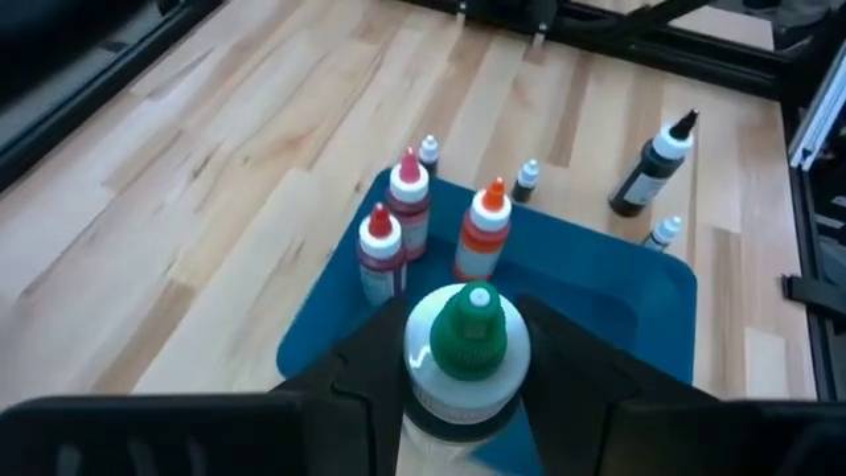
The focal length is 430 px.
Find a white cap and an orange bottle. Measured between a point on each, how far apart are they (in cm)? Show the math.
White cap: pixel (427, 152), depth ≈ 40.5 cm
Orange bottle: pixel (485, 226), depth ≈ 29.8 cm
Offset across the image ≈ 8.4 cm
Depth offset = 40.5 − 29.8 = 10.7 cm
Total distance = √(offset across the image² + depth offset²) = √(8.4² + 10.7²) = 13.6 cm
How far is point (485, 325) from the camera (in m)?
0.076
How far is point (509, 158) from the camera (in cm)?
45.6
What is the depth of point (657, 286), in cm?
34.1
